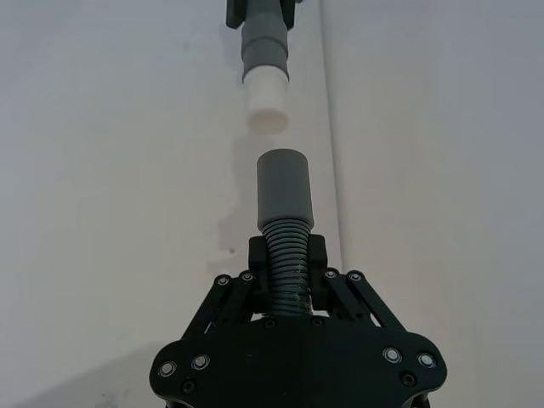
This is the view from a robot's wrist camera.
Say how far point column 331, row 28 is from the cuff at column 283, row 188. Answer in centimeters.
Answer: 38.4
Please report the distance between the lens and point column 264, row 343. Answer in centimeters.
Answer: 10.9
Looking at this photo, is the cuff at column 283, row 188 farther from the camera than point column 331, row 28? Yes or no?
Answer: no
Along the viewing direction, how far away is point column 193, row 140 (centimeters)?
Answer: 37.5
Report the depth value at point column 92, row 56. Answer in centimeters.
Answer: 35.7
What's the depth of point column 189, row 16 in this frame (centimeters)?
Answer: 41.2
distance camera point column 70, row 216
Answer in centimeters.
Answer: 31.3
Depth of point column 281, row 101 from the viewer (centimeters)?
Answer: 18.7
